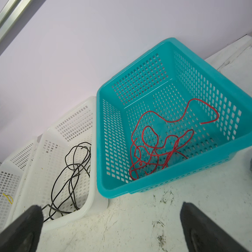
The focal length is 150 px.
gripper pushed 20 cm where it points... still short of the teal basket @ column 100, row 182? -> nope
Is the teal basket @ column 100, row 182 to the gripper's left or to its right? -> Easy: left.
